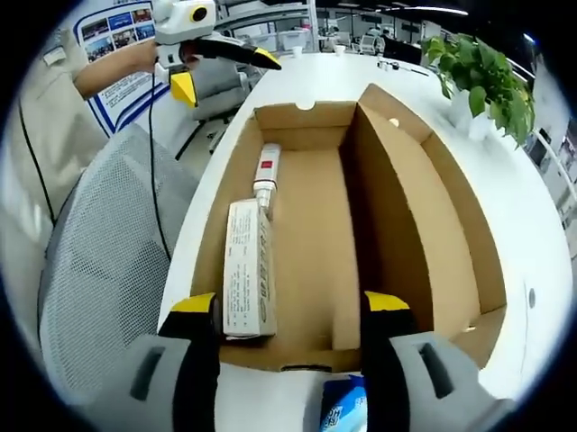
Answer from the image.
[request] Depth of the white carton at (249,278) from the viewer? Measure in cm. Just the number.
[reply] 13.3
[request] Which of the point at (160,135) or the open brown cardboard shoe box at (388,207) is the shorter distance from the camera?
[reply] open brown cardboard shoe box at (388,207)
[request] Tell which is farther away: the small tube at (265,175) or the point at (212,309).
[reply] small tube at (265,175)
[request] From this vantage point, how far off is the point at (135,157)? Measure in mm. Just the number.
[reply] 205
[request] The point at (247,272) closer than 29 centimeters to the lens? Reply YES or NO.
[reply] YES
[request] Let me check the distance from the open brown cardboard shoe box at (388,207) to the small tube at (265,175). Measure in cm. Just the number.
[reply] 15.2
